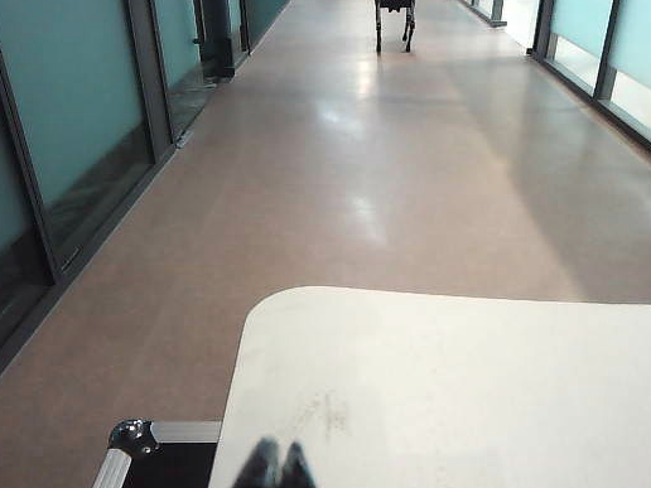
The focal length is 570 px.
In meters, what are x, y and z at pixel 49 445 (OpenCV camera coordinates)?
(-0.614, 0.450, 1.301)

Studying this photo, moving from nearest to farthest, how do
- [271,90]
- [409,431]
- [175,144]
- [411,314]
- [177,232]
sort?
1. [409,431]
2. [411,314]
3. [177,232]
4. [175,144]
5. [271,90]

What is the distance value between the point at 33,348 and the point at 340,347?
149.4 centimetres

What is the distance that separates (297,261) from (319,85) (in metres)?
2.372

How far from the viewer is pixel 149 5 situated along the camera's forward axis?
2.557 m

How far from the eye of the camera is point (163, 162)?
109.04 inches

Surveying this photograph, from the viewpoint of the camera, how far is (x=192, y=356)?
1.548 meters

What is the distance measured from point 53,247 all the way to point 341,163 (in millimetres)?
1379

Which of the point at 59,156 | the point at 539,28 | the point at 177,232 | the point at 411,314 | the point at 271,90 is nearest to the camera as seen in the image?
the point at 411,314

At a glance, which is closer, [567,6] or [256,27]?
[567,6]

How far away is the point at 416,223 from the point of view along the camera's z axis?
7.220 feet

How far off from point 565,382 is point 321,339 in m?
0.149

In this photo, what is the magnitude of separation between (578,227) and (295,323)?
6.606ft

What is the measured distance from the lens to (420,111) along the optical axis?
11.315 feet

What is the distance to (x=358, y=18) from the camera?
6.010 metres

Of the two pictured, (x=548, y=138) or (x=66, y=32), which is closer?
(x=66, y=32)

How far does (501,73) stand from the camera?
4.225 m

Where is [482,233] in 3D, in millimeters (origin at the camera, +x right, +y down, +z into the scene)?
(584, -38, 2119)

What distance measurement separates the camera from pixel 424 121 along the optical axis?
129.13 inches

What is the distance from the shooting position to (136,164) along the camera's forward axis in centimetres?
249.6

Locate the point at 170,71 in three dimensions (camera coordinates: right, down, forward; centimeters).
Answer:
(-82.6, -92.5, 307.6)

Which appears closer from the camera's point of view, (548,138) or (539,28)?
(548,138)

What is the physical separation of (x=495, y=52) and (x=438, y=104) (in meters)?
1.669
